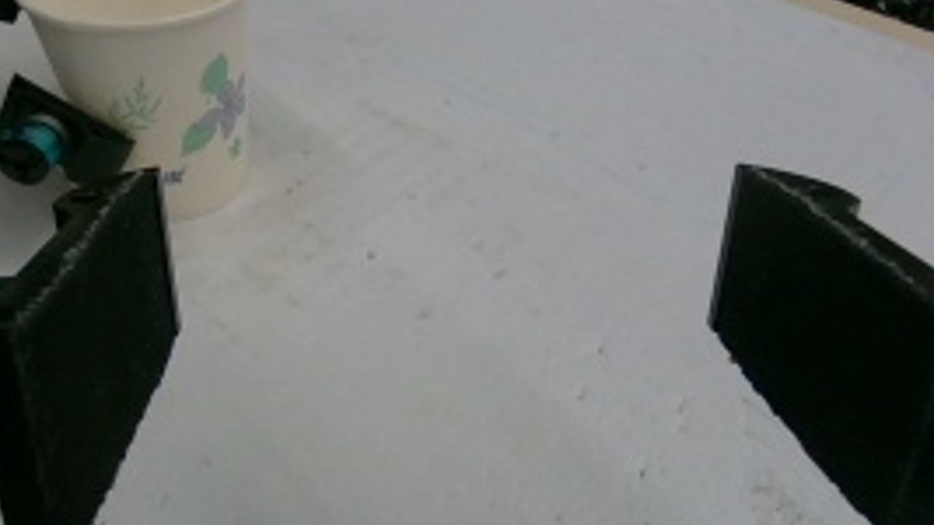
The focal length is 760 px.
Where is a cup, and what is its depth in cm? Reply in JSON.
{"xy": [152, 61], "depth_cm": 22.1}
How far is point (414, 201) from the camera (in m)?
0.284
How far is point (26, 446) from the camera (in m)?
0.071
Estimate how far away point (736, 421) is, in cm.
21.7
